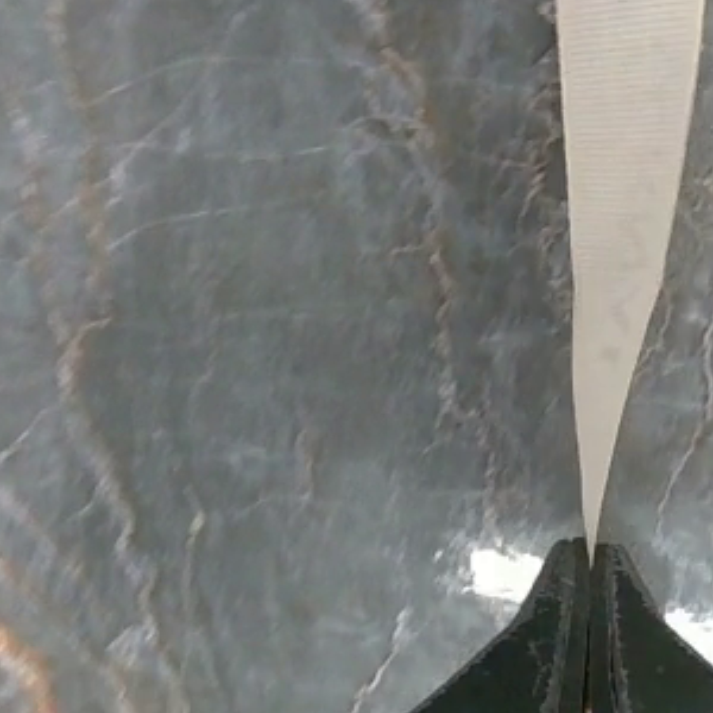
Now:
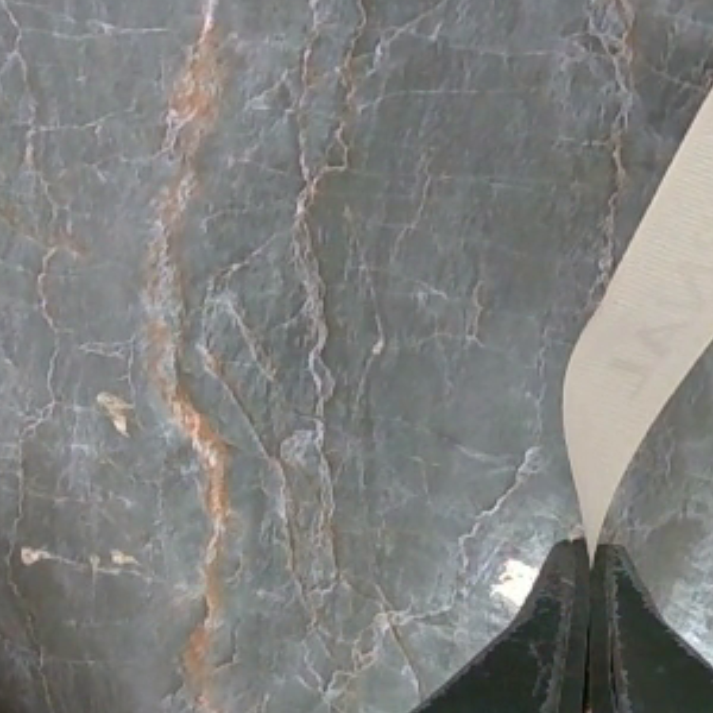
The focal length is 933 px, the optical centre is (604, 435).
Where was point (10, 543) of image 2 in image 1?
out of view
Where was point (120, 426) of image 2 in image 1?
out of view
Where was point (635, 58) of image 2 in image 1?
[437, 139]
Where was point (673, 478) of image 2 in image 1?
hidden
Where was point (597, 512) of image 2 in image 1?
hidden
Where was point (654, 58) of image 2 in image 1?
[460, 136]
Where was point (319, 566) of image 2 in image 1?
out of view
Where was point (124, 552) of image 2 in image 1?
out of view
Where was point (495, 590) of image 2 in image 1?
out of view
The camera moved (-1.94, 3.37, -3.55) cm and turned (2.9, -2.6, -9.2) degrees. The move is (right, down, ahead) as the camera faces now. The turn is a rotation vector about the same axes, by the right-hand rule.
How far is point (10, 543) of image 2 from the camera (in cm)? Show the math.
In image 1: out of view, so can't triangulate
Estimated depth ≈ 23.6 cm
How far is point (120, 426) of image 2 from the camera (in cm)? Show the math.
In image 1: out of view, so can't triangulate
Estimated depth ≈ 22.4 cm
